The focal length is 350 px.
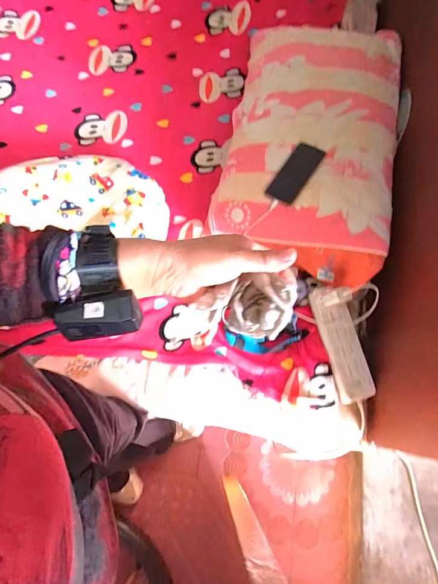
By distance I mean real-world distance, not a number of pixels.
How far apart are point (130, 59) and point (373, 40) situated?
747 mm

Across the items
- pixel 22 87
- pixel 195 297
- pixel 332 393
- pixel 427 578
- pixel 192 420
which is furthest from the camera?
pixel 22 87

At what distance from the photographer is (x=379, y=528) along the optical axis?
1003 mm

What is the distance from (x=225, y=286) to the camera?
33.1 cm

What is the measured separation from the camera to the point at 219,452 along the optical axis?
1.099 meters

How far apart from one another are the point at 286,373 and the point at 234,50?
1.049 metres

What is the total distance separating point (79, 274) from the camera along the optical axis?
11.82 inches

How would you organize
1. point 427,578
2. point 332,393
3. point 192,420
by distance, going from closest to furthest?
point 332,393, point 192,420, point 427,578

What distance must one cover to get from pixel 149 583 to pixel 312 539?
1.572 ft

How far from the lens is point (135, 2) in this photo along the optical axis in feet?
3.876

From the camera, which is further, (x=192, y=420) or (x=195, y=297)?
(x=192, y=420)

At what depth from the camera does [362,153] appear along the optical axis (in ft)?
2.746

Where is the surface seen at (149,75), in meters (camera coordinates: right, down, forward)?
(-0.219, -0.686, 1.103)

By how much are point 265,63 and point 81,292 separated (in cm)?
100.2

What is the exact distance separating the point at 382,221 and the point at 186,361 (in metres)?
0.557

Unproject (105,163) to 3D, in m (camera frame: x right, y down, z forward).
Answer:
(-0.299, -0.340, 0.920)

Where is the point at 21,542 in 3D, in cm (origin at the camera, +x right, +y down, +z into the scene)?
(-10.2, 12.9, 18.0)

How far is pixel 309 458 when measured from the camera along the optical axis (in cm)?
87.2

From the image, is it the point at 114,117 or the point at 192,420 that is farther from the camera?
the point at 114,117

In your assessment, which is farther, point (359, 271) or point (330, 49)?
point (330, 49)

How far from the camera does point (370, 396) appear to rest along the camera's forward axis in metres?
0.790

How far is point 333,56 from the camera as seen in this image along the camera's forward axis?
0.979m

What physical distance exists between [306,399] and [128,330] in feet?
1.897
